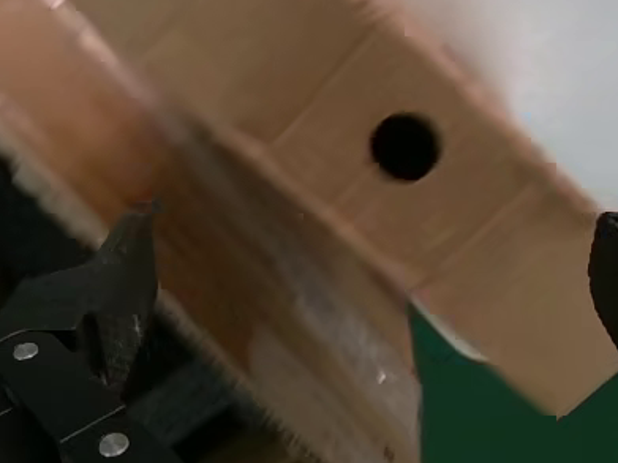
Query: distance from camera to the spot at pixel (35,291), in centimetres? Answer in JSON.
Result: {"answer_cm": 12.6}
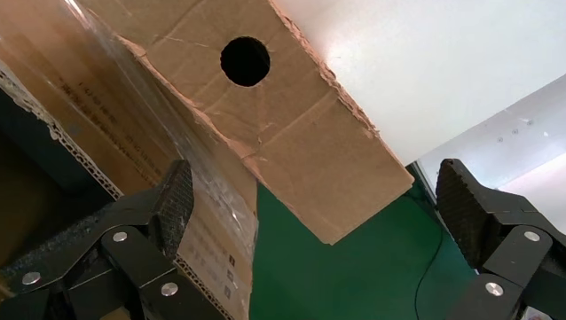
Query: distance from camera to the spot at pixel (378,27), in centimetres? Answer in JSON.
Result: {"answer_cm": 35.7}
